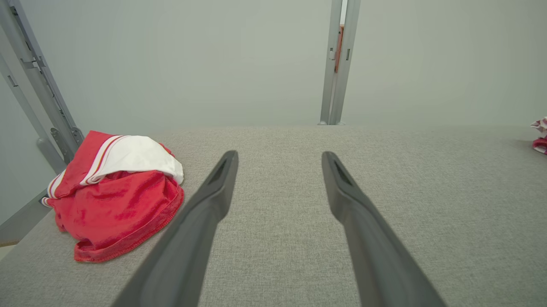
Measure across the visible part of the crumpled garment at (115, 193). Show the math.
Actual size ≈ 16.1 cm
Edge pixels: (74, 248), (156, 142)
Size in the image = √((156 − 74)² + (248 − 142)²) = 134 px
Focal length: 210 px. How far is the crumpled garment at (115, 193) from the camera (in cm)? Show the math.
Distance = focal length × actual size / size in the image = 210 × 16.1 / 134 = 25.2 cm
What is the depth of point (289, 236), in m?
0.235
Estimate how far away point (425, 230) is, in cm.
23.5
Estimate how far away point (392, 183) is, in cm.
29.9
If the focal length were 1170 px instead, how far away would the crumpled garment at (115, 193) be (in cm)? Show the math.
Distance = focal length × actual size / size in the image = 1170 × 16.1 / 134 = 140.6 cm
